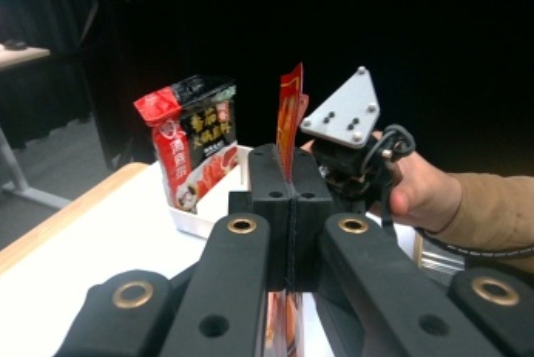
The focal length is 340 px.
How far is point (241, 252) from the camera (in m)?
0.07
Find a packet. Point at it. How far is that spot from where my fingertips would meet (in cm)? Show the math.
Where the fingertips would meet: at (270, 171), depth ≈ 10.8 cm
Packet: at (187, 110), depth ≈ 44.5 cm
Forward = object depth − fingertip depth = 44.5 − 10.8 = 33.7 cm
Right of the fingertips ≈ -9.6 cm
Down from the fingertips ≈ -9.5 cm
Distance = √(forward² + right² + down²) = √(33.7² + (-9.6)² + (-9.5)²) = 36.3 cm
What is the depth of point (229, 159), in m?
0.54
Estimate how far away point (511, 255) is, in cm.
33.6
